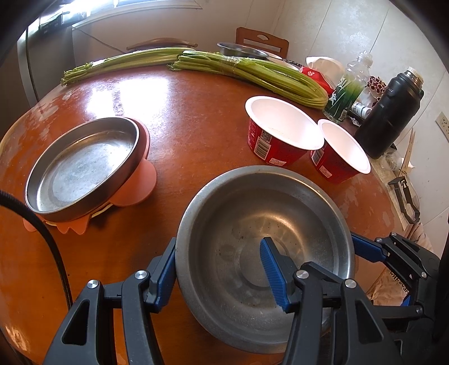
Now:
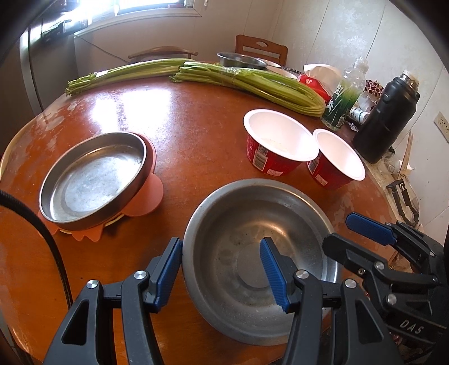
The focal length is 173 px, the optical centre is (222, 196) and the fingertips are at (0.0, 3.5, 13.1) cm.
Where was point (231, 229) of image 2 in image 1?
[233, 221]
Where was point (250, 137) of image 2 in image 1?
[252, 123]
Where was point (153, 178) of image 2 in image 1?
[146, 164]
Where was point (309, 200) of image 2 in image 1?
[319, 190]
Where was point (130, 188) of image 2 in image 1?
[119, 174]
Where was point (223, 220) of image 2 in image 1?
[223, 211]
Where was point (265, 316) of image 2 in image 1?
[270, 318]
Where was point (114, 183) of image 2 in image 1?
[104, 169]
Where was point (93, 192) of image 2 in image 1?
[81, 180]
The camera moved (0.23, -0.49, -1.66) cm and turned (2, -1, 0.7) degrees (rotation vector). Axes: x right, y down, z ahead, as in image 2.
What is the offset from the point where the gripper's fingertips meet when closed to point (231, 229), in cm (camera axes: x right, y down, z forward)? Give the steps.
Match in image 1: (233, 221)
Lens distortion: small
With the camera's turn undone = (233, 221) rotated by (-2, 1, -0.7) degrees = (236, 227)
Shift in x = 236 - 231 = 5 px, too small to triangulate
Depth ≈ 16.4 cm
Right of the camera = (x - centre x) × depth / focal length = (231 - 222) × 16.4 / 173 = 0.9 cm
Down from the camera = (y - centre y) × depth / focal length = (229 - 196) × 16.4 / 173 = 3.1 cm
From the fingertips = (right, down, depth) - fingertips = (0.9, 3.1, 16.4) - (0.0, 3.5, 13.1) = (0.9, -0.4, 3.3) cm
Between the fingers? no
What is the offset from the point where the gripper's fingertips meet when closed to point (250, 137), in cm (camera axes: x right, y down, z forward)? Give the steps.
Match in image 1: (252, 123)
Lens distortion: small
With the camera's turn undone = (252, 123) rotated by (-2, 1, -0.7) degrees = (254, 129)
Shift in y = 129 - 137 = -8 px, too small to triangulate
Depth ≈ 20.6 cm
Right of the camera ≈ 3.4 cm
Down from the camera ≈ -7.3 cm
From the fingertips = (right, down, depth) - fingertips = (3.4, -7.3, 20.6) - (0.0, 3.5, 13.1) = (3.4, -10.8, 7.5) cm
Between the fingers? no
